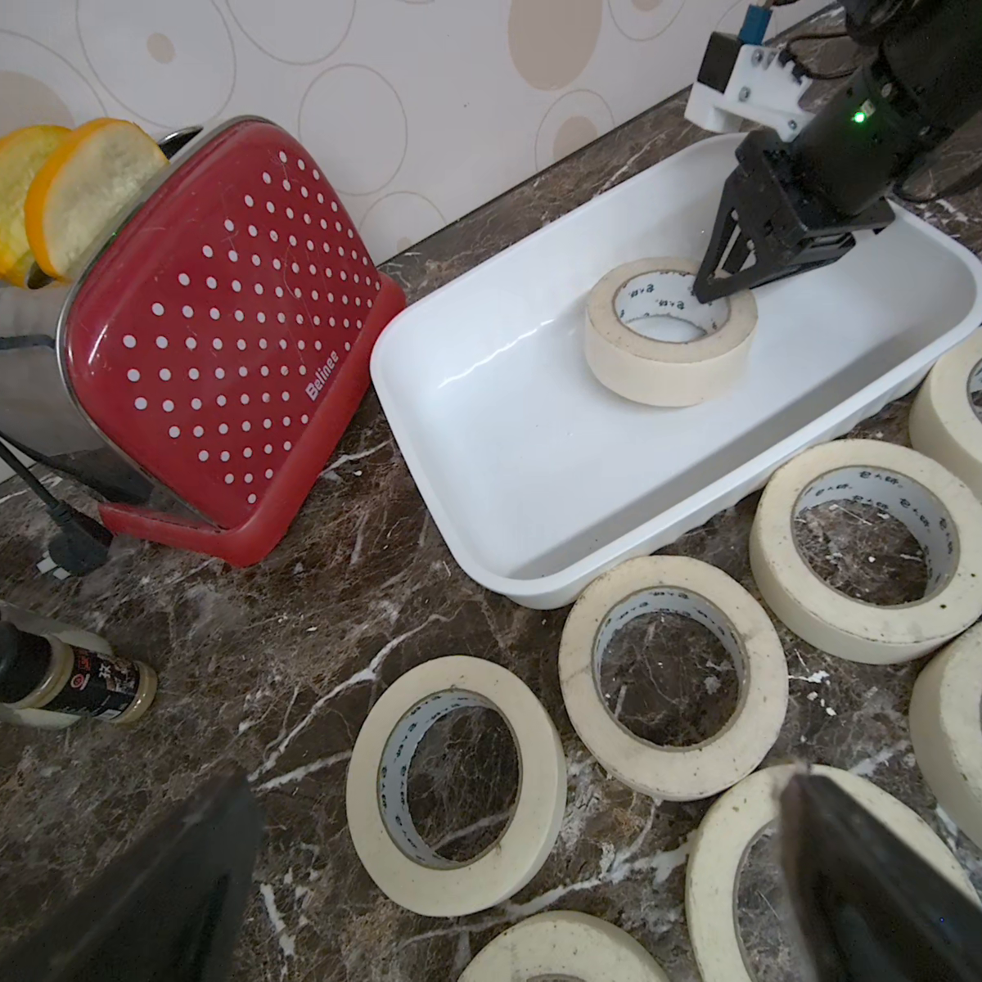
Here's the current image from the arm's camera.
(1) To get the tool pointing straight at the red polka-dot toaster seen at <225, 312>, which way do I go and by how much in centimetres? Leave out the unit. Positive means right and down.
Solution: [-18.4, -2.5]
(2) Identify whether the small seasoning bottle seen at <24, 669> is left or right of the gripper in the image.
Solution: left
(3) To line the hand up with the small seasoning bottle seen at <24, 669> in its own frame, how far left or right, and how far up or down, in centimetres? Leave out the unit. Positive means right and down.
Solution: [-28.0, 13.8]
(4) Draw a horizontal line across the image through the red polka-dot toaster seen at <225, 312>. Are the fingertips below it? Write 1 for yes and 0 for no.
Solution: 1
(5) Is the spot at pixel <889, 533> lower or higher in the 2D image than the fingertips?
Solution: higher
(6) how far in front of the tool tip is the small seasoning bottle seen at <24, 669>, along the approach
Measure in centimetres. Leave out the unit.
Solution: 17.3
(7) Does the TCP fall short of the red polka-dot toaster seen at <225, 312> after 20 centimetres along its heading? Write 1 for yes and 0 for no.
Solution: 1
